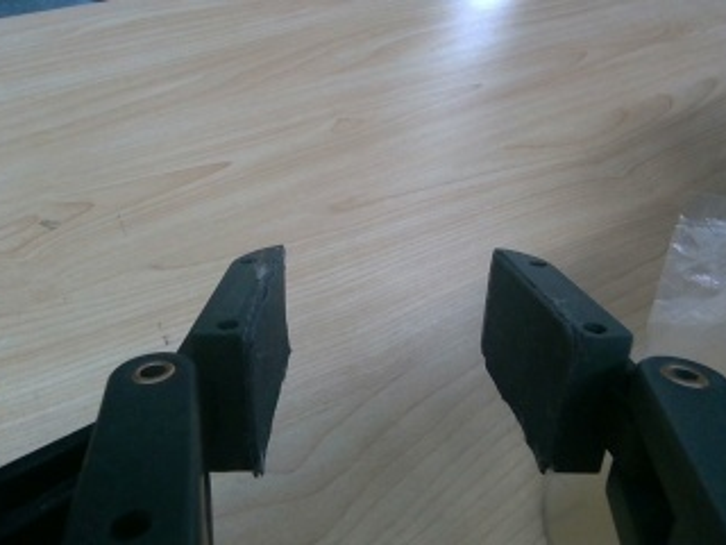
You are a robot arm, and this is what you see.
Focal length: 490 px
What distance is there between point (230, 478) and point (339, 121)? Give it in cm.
20.5 centimetres.

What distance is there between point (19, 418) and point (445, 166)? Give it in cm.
23.4 centimetres.

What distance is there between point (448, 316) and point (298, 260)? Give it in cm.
7.4 centimetres.

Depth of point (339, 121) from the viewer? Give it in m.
0.294 metres.

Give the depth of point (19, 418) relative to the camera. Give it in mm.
179 millimetres.

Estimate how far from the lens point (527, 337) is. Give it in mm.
90 millimetres.

